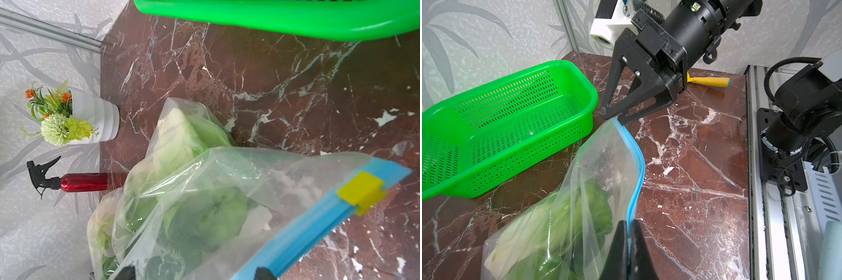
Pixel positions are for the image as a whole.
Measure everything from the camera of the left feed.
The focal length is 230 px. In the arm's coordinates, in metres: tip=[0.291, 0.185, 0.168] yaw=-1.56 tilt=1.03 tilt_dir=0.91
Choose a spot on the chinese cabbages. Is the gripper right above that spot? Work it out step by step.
Chinese cabbages: pixel (184, 140)
Spot straight below the gripper: (343, 225)
Offset right in the image ≈ -0.130 m
Offset up in the image ≈ 0.074 m
Image right, in the arm's axes = (cos(yaw), sin(yaw)) = (cos(-1.56), sin(-1.56)) = (0.011, -1.000)
Image up, in the arm's axes = (-sin(yaw), cos(yaw)) = (1.000, 0.011)
Move = offset right × image right + offset up × image up = -0.130 × (0.011, -1.000) + 0.074 × (1.000, 0.011) = (0.073, 0.131) m
New position = tip + move = (0.291, 0.185) + (0.073, 0.131) = (0.364, 0.316) m
Distance to move = √(0.073² + 0.131²) = 0.150 m
Lined up (within 0.02 m)? 0.150 ≥ 0.02, so no
